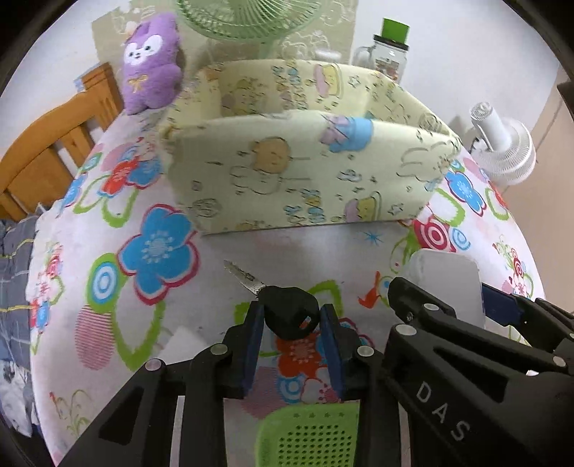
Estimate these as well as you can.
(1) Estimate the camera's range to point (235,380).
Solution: Around 6.2 centimetres.
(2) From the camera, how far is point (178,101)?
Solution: It's about 10.8 centimetres away.
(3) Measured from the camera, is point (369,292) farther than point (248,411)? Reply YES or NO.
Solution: YES.
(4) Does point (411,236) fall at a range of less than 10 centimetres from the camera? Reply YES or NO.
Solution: NO.
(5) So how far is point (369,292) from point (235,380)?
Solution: Somewhere around 12.4 centimetres.
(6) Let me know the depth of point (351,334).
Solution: Depth: 8.4 centimetres.
